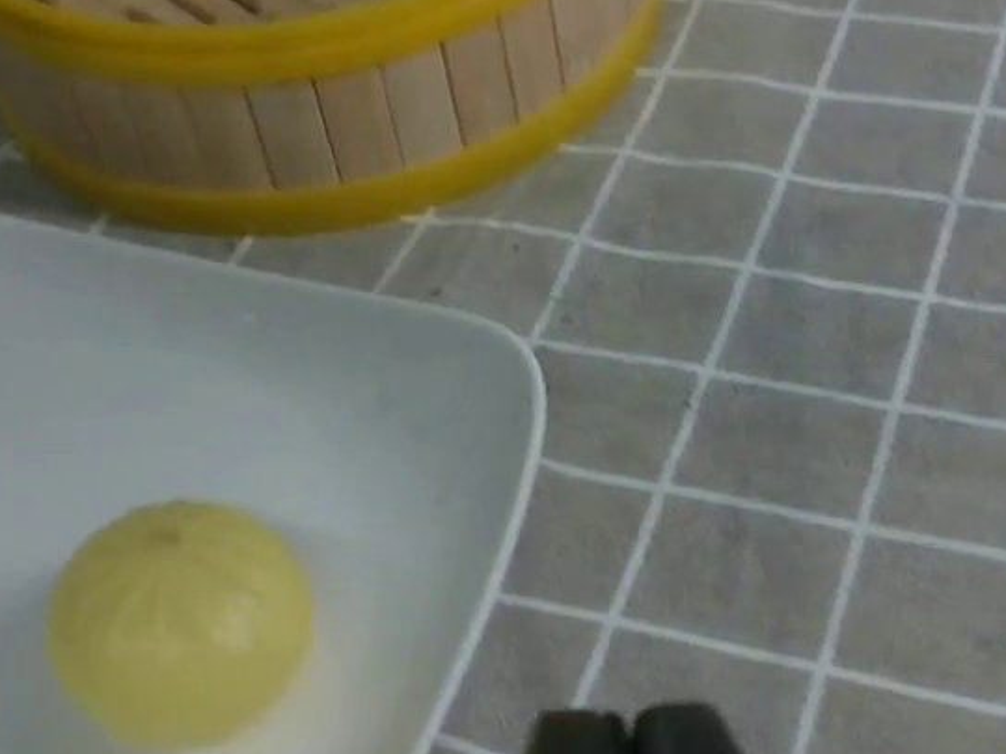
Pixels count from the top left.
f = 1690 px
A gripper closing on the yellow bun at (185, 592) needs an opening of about 5 cm.
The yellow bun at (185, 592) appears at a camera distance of 35 cm.
